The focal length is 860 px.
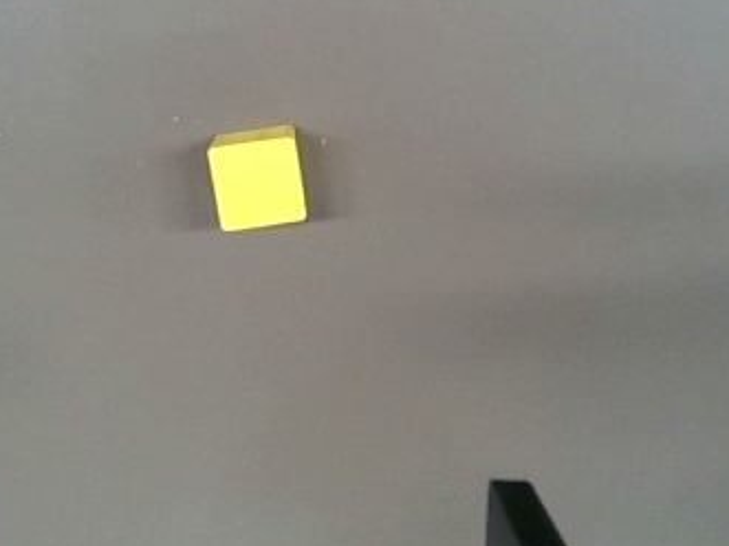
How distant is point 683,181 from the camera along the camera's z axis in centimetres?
54.8

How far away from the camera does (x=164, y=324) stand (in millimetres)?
547

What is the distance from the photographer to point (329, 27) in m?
0.499

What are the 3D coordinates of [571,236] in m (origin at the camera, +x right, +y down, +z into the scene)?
(0.130, -0.024, 0.553)

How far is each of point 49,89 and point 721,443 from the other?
499 mm

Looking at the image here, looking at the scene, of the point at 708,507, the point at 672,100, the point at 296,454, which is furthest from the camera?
the point at 708,507

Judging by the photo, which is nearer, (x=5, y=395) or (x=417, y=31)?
(x=417, y=31)

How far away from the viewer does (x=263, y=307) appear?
0.550 m

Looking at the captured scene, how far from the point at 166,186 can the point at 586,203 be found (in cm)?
26.4

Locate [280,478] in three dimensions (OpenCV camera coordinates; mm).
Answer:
(-58, 138, 588)

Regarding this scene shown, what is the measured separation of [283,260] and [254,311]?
0.039m

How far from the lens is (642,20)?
0.514 metres

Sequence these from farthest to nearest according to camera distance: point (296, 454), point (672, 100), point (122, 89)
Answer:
point (296, 454)
point (672, 100)
point (122, 89)

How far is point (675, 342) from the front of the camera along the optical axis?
58.1 cm

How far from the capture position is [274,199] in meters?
0.478

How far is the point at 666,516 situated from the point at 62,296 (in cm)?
43.6

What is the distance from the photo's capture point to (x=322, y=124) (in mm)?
517

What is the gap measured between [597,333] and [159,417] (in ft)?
0.961

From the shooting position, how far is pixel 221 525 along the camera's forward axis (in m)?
0.596

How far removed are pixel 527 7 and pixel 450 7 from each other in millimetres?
46

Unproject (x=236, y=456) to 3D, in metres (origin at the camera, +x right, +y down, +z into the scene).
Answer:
(-0.087, 0.122, 0.581)

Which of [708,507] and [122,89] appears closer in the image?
[122,89]
